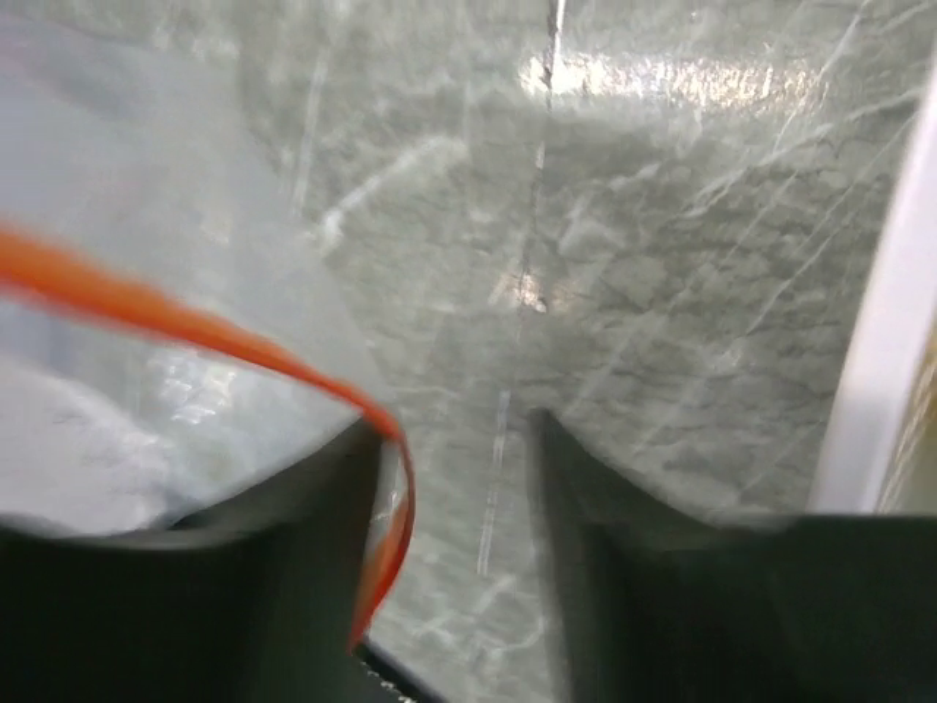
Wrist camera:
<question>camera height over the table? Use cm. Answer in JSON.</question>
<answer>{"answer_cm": 19.3}</answer>
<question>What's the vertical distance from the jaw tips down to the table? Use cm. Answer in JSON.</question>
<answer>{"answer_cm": 8.6}</answer>
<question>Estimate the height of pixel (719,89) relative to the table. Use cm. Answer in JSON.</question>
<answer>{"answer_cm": 0.0}</answer>
